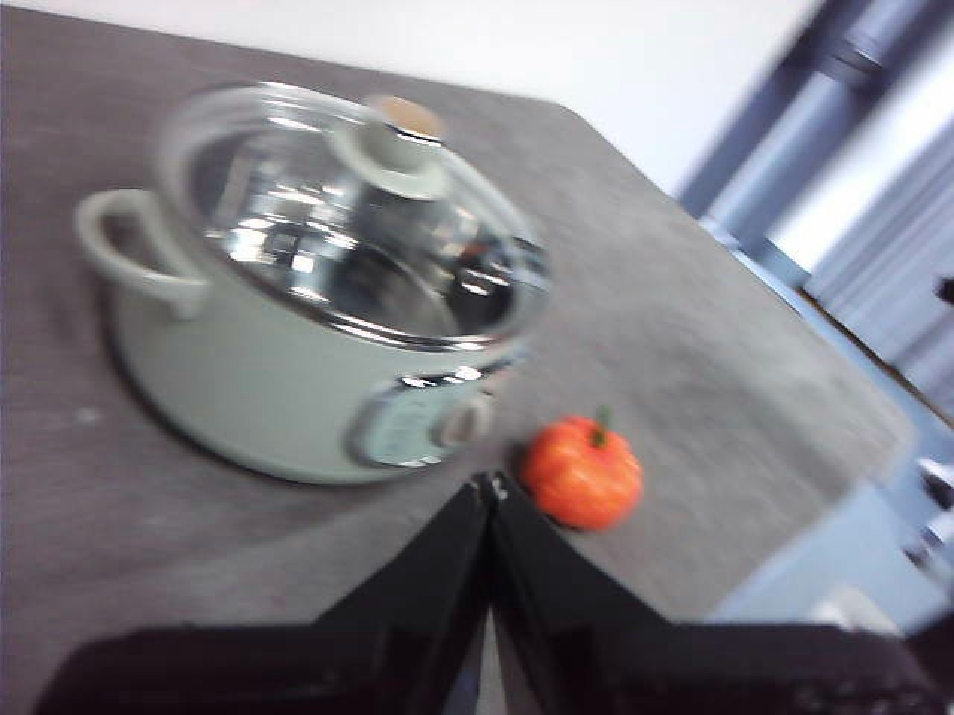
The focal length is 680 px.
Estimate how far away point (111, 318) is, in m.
0.437
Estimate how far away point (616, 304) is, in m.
0.759
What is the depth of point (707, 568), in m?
0.515
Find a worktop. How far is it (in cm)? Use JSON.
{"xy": [716, 371], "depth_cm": 75.0}
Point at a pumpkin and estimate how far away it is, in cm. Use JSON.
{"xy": [583, 472], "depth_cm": 45.8}
